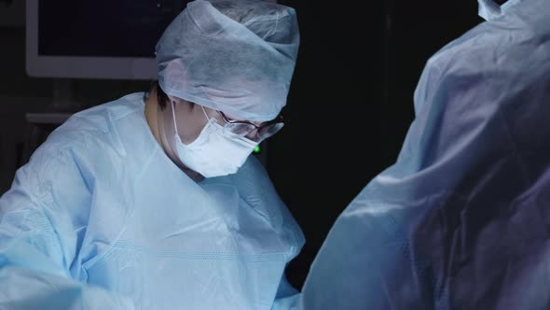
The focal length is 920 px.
What is the depth value of the eyeglass frame at (255, 126)? Use a full sentence.
Seen from the camera, the eyeglass frame at (255, 126) lies at a depth of 1.45 m.
Camera-to-eyeglasses at (253, 127) range? Use a full sentence.
In this image, the depth of the eyeglasses at (253, 127) is roughly 1.45 m.
i need the depth for the white surgical mask at (213, 149)
Use a full sentence.
The camera is separated from the white surgical mask at (213, 149) by 1.44 m.
